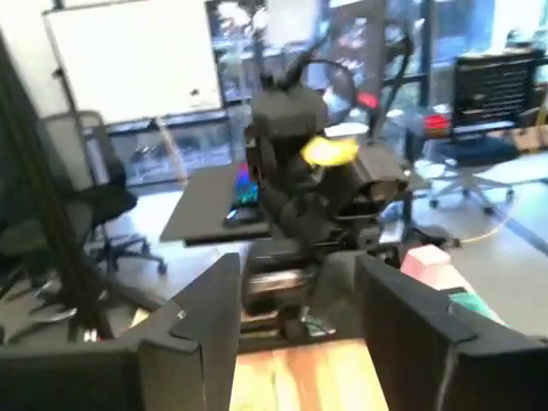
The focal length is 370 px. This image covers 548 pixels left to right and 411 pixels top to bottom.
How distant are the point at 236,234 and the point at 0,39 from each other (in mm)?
683

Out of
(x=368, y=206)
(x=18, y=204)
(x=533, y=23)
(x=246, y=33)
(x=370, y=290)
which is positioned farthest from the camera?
(x=533, y=23)

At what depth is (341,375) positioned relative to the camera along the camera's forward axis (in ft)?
2.154

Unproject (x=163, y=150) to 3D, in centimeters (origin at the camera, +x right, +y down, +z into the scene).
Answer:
(-96.6, -48.6, 324.4)

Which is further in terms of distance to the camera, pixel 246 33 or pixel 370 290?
pixel 246 33

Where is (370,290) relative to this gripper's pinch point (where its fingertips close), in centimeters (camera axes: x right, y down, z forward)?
(1.4, 0.3, -1.5)

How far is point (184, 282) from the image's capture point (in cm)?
242.8

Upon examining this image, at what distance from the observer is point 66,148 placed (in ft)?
8.208

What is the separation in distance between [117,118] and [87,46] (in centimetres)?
57.0

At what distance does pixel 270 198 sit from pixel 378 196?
0.116 m

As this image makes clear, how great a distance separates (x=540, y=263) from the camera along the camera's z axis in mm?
2212

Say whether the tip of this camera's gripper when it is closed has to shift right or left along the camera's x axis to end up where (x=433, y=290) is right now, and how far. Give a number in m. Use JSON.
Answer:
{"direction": "right", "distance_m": 0.025}

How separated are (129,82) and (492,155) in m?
2.911

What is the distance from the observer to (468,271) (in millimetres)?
2214

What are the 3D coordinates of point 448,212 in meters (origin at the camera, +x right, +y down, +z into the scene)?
(1.353, 0.058, 2.872)

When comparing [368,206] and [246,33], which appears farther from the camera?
[246,33]

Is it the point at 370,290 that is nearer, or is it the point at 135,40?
the point at 370,290

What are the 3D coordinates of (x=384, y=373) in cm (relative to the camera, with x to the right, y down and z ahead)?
(2.6, 4.0, 8.7)

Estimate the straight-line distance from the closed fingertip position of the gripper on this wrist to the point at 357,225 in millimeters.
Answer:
194

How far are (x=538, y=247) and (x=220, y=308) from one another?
9.385 feet

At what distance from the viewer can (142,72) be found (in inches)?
115.57

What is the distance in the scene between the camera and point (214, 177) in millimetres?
1484

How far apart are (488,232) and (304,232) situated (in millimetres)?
2715

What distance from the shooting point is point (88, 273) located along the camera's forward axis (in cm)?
62.2

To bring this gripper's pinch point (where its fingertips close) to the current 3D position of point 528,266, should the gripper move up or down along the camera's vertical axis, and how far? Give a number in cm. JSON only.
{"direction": "down", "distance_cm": 34.6}

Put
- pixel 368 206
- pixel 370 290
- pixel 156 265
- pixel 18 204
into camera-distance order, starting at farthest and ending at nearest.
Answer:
pixel 156 265 > pixel 18 204 > pixel 368 206 > pixel 370 290

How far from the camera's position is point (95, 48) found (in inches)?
112.21
